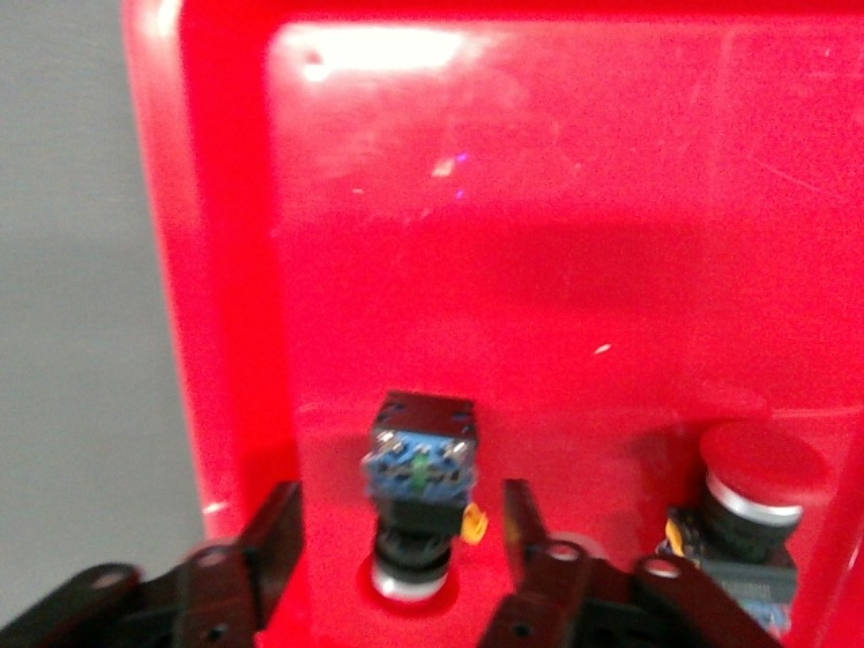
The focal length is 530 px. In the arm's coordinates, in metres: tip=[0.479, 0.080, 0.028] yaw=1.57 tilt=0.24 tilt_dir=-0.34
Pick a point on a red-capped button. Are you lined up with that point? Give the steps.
Red-capped button: at (420, 475)
Spot straight below the gripper: (406, 511)
Gap right in the picture ≈ 0.005 m
Gap up in the picture ≈ 0.014 m
Picture right, in the arm's axes = (cos(yaw), sin(yaw)) = (cos(1.57), sin(1.57)) = (0.001, 1.000)
Picture up, in the arm's axes = (-sin(yaw), cos(yaw)) = (-1.000, 0.001)
Move = gap right · picture right + gap up · picture up = 0.005 · (0.001, 1.000) + 0.014 · (-1.000, 0.001) = (-0.014, 0.005) m
New position = tip + move = (0.479, 0.080) + (-0.014, 0.005) = (0.465, 0.085) m
Length of the move = √((-0.014)² + 0.005²) = 0.015 m
Lined up (within 0.02 m)? 0.015 < 0.02, so yes
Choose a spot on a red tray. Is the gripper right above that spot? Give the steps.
Red tray: at (540, 242)
Spot straight below the gripper: (406, 511)
Gap right in the picture ≈ 0.042 m
Gap up in the picture ≈ 0.084 m
Picture right, in the arm's axes = (cos(yaw), sin(yaw)) = (cos(1.57), sin(1.57)) = (0.001, 1.000)
Picture up, in the arm's axes = (-sin(yaw), cos(yaw)) = (-1.000, 0.001)
Move = gap right · picture right + gap up · picture up = 0.042 · (0.001, 1.000) + 0.084 · (-1.000, 0.001) = (-0.084, 0.042) m
New position = tip + move = (0.479, 0.080) + (-0.084, 0.042) = (0.395, 0.122) m
Length of the move = √((-0.084)² + 0.042²) = 0.094 m
Lined up (within 0.02 m)? 0.094 ≥ 0.02, so no
